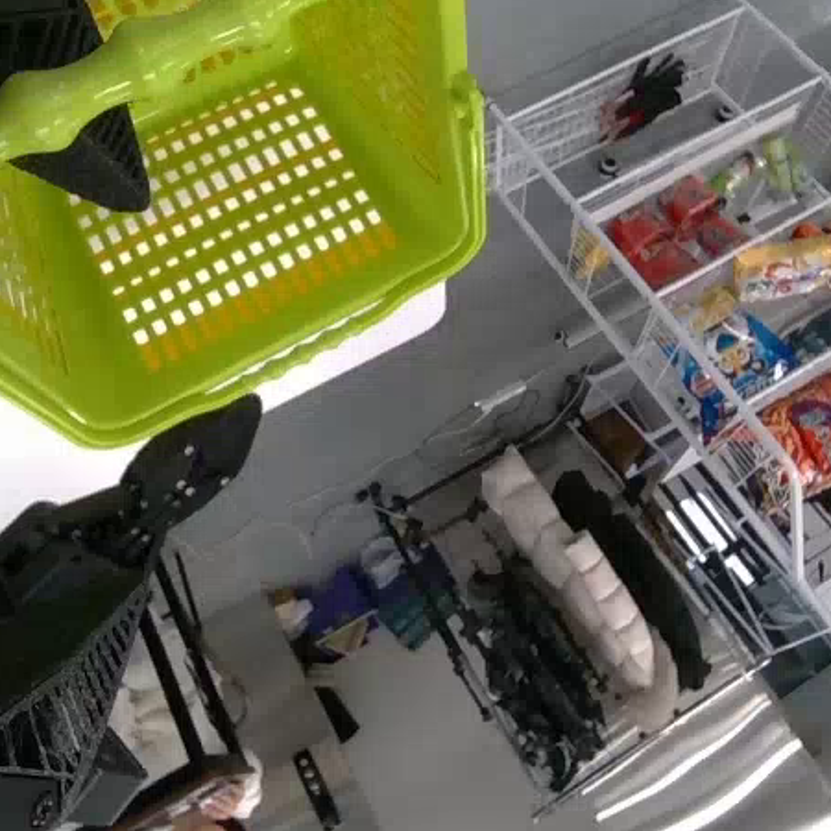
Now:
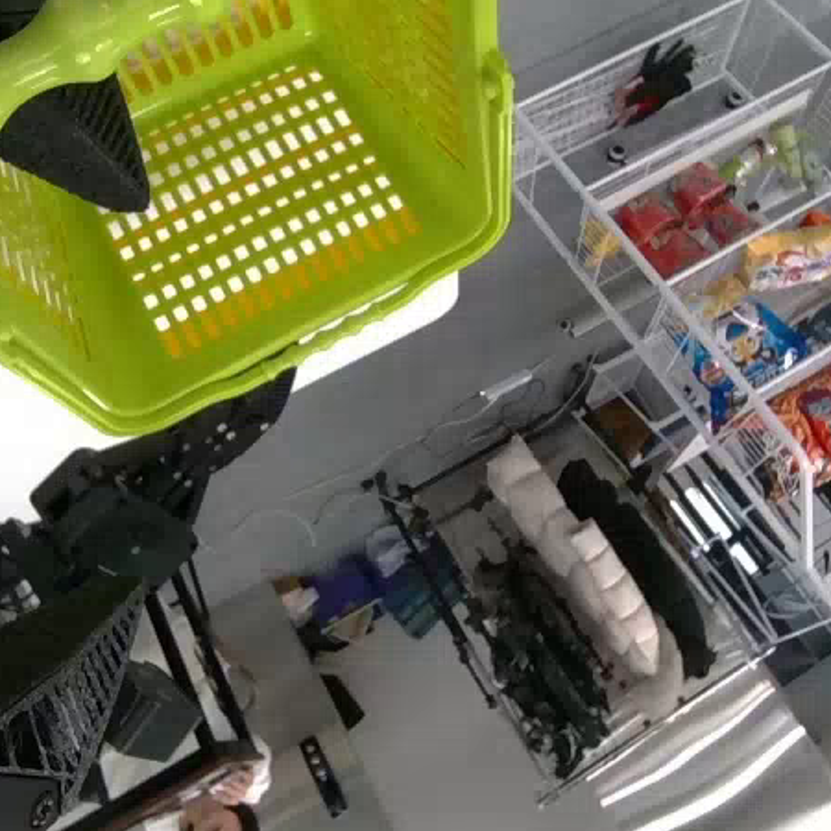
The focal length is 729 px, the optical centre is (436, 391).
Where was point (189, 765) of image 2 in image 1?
[178, 779]
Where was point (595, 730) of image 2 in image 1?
[590, 743]
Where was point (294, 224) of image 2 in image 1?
[274, 238]
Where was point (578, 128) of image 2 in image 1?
[569, 141]
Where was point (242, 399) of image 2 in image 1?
[222, 412]
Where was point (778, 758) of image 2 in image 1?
[774, 770]
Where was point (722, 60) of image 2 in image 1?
[712, 74]
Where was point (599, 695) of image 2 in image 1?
[594, 707]
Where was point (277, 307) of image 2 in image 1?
[257, 321]
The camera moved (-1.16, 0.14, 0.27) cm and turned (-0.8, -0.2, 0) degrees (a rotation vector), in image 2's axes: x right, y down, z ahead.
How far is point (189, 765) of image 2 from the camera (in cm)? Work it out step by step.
In image 1: (178, 779)
Lens distortion: small
Corrected for the turn = (178, 779) rotated by (0.8, 0.2, 0) degrees = (183, 766)
Shift in x = 183 - 189 = -6 px, too small to triangulate
Depth by eye ≈ 151.1 cm
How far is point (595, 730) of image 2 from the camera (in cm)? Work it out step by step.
In image 1: (590, 743)
Lens distortion: small
Corrected for the turn = (590, 743) rotated by (0.8, 0.2, 0) degrees = (592, 731)
Shift in x = 592 - 595 = -3 px, too small to triangulate
Depth by eye ≈ 294.3 cm
